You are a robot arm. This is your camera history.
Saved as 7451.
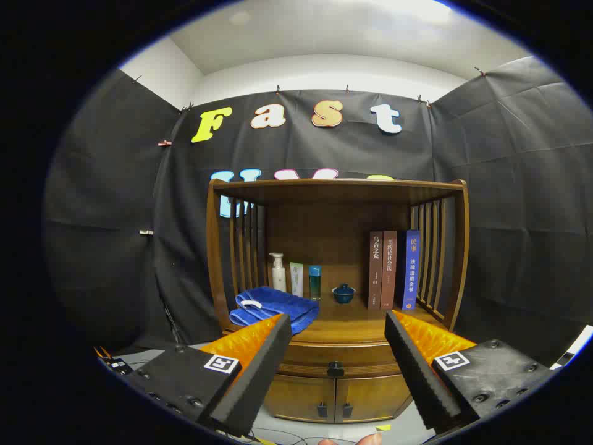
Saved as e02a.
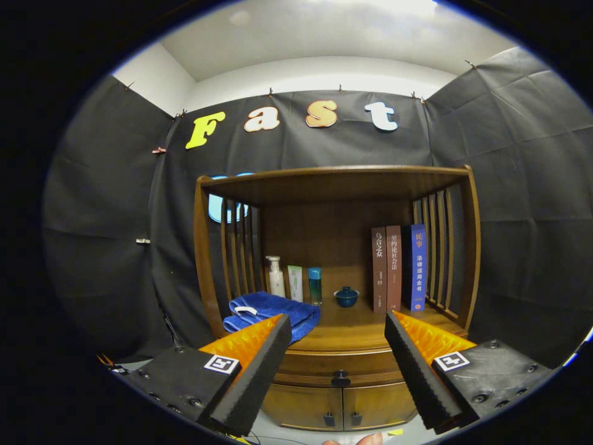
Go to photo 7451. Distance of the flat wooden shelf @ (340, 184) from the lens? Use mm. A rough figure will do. 374 mm
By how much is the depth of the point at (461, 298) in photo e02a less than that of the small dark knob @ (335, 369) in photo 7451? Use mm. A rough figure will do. 47 mm
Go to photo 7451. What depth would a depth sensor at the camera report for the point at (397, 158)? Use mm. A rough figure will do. 1049 mm
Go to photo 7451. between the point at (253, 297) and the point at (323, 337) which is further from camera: the point at (253, 297)
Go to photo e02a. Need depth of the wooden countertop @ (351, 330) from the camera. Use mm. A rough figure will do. 382 mm
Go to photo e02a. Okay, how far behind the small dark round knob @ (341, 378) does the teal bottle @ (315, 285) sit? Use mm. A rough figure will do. 290 mm
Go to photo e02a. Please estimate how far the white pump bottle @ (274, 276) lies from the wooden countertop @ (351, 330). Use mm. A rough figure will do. 283 mm
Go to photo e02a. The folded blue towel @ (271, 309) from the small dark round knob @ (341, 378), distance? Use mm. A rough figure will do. 230 mm
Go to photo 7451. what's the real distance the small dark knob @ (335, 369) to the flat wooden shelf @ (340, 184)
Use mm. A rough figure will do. 447 mm
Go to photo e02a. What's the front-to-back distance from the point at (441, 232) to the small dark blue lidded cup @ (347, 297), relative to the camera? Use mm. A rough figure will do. 114 mm
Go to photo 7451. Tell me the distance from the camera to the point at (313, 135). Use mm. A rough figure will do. 1134 mm
